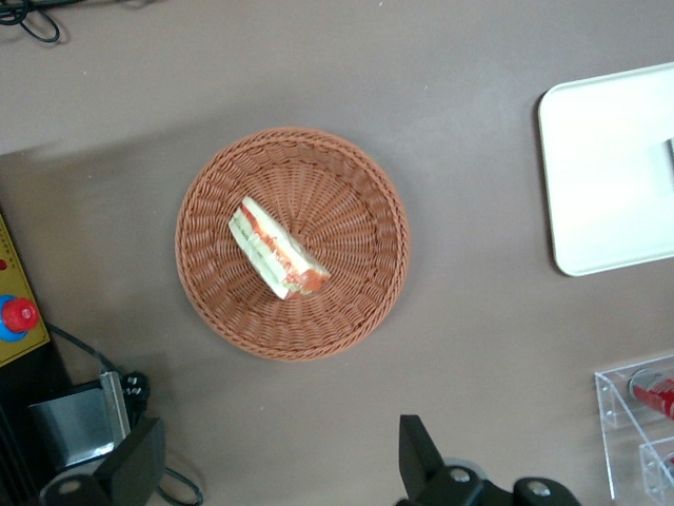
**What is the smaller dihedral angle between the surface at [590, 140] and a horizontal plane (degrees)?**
around 1 degree

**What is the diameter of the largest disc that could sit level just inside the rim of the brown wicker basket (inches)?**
around 10.8 inches

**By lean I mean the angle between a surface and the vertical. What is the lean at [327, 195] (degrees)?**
around 86 degrees

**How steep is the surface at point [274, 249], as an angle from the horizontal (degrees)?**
around 44 degrees

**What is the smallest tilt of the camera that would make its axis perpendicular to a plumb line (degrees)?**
around 83 degrees

